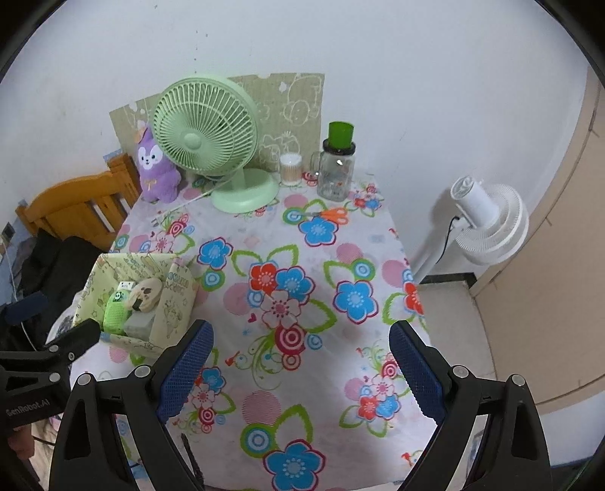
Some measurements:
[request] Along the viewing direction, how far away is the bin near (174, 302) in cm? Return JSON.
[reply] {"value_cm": 30.8}
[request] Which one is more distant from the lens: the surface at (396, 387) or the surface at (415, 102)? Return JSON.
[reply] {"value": "surface at (415, 102)"}
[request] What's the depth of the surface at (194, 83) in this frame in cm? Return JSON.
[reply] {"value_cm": 25.5}
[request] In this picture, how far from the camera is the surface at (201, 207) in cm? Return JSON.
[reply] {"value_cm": 53.6}
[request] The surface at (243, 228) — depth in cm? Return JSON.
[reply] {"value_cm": 49.0}
